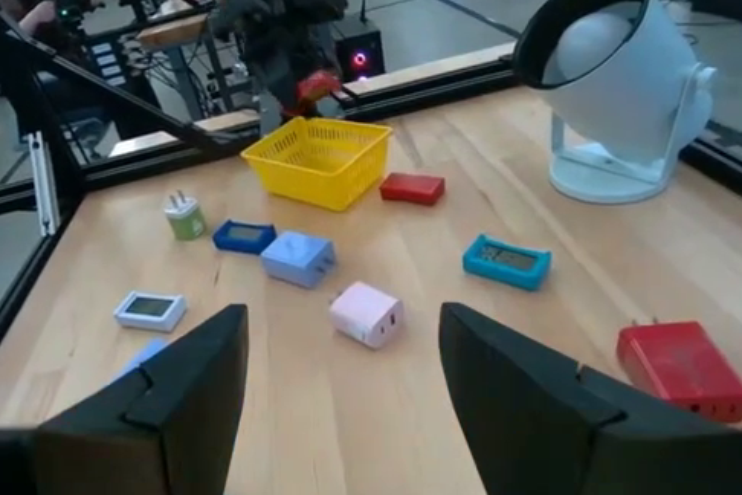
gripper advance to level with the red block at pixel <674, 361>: 15.6 cm
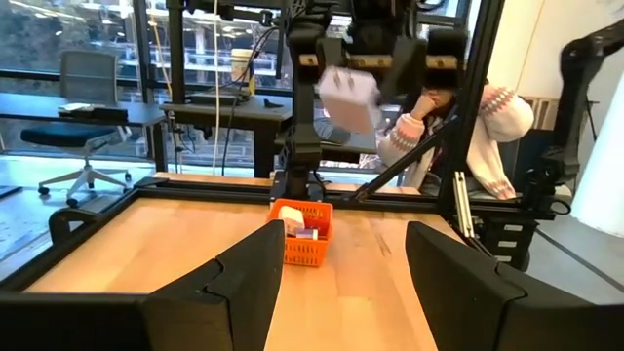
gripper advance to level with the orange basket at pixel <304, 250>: 34.6 cm
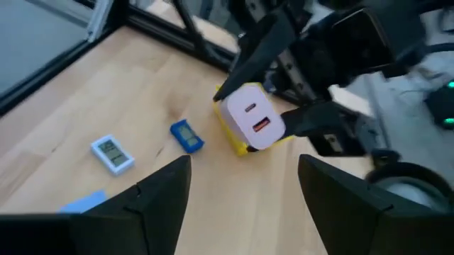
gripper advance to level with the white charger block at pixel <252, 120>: 5.6 cm
